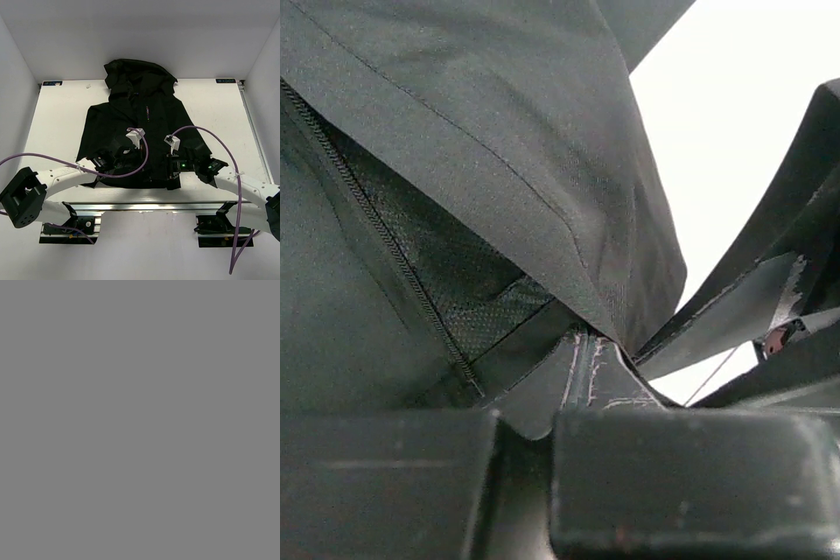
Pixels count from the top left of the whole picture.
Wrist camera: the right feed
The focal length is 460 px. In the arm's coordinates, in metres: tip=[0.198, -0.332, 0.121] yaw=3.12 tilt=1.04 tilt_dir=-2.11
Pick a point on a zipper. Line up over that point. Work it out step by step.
Zipper: at (376, 222)
Spot straight below the gripper: (463, 310)
Offset right in the image ≈ -0.041 m
Offset up in the image ≈ 0.042 m
Image right, in the arm's axes = (cos(yaw), sin(yaw)) = (cos(3.12), sin(3.12)) = (-1.000, 0.022)
Image up, in the arm's axes = (-sin(yaw), cos(yaw)) = (-0.022, -1.000)
Move = offset right × image right + offset up × image up = -0.041 × (-1.000, 0.022) + 0.042 × (-0.022, -1.000) = (0.040, -0.043) m
Target = tip + move = (0.198, -0.332) + (0.040, -0.043) = (0.238, -0.375) m
Distance to move = √(0.040² + (-0.043)²) = 0.059 m
Lined up to begin with (within 0.02 m)? 0.059 ≥ 0.02, so no
